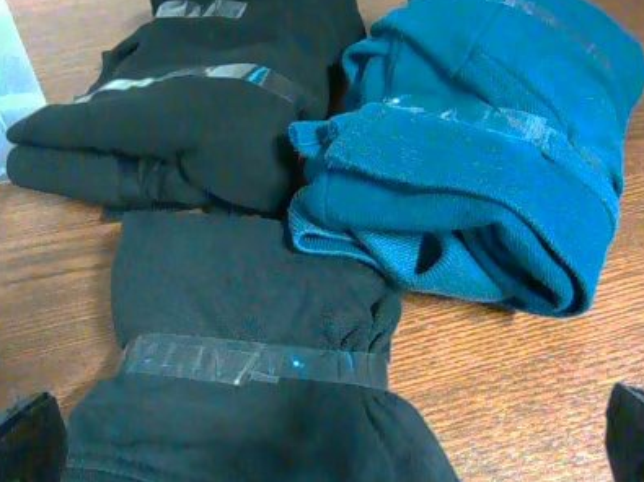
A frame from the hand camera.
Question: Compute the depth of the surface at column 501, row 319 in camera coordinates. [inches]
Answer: The camera is separated from the surface at column 501, row 319 by 9.3 inches.

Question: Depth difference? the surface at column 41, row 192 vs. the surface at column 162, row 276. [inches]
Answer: Relative to the camera, the surface at column 41, row 192 is deeper than the surface at column 162, row 276 by 3.0 inches.

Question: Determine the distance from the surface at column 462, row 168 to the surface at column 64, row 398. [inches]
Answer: Measured in 3D, the distance from the surface at column 462, row 168 to the surface at column 64, row 398 is 7.4 inches.

